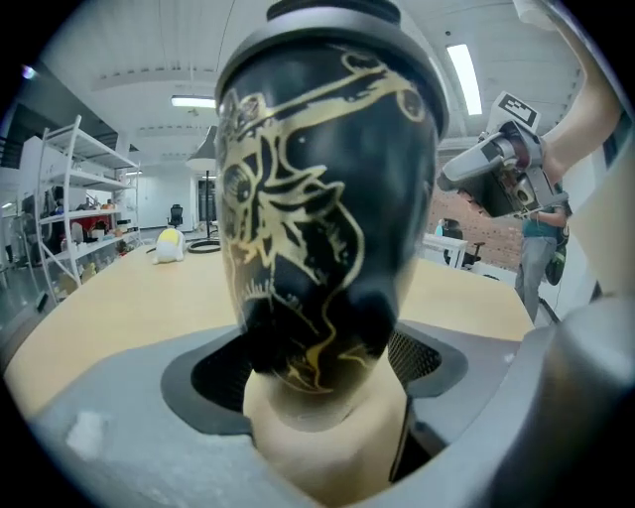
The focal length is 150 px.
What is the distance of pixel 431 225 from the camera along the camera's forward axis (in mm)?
2620
